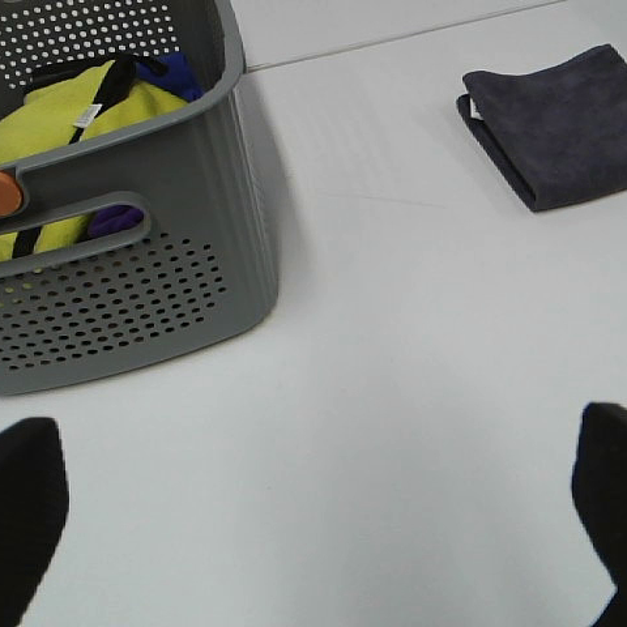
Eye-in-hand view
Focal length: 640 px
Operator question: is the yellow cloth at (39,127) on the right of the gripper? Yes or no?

no

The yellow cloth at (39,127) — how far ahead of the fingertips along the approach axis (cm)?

37.5

